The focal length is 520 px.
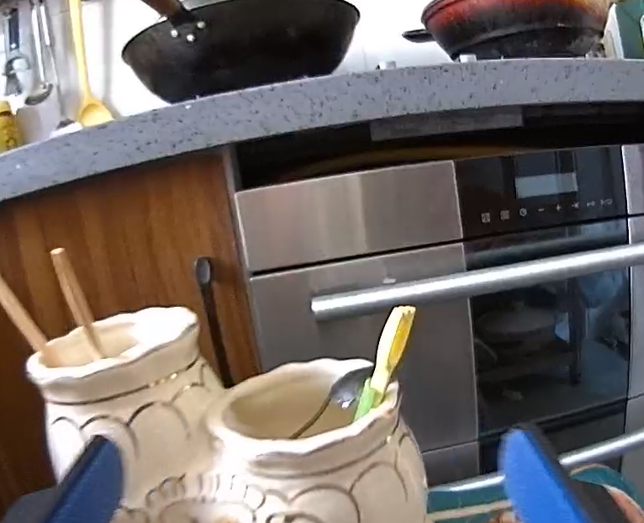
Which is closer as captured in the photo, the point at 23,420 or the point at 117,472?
the point at 117,472

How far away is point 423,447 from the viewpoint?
501 millimetres

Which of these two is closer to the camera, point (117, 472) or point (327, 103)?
point (117, 472)

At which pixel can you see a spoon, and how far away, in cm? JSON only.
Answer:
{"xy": [345, 394], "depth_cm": 21.6}

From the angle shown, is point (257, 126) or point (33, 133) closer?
point (257, 126)

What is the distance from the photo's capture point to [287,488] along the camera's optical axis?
17.5cm

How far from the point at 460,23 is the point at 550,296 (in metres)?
0.445

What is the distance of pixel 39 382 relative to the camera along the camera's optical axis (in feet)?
0.623

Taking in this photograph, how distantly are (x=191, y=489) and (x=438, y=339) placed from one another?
334mm

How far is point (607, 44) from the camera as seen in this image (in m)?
0.893

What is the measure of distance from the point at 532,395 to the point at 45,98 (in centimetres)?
100.3

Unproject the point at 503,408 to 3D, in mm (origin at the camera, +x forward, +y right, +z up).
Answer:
(499, 189, -150)

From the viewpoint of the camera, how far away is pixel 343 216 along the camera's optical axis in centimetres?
45.9

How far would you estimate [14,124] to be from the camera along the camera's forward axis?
2.985ft

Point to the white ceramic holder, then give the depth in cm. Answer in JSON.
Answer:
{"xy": [282, 499], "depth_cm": 17.5}

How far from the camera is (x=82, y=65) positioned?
35.53 inches

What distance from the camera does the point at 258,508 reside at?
0.585 feet

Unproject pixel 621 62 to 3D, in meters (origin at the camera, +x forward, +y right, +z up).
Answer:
(0.422, 0.293, 0.200)

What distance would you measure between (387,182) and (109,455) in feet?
1.274
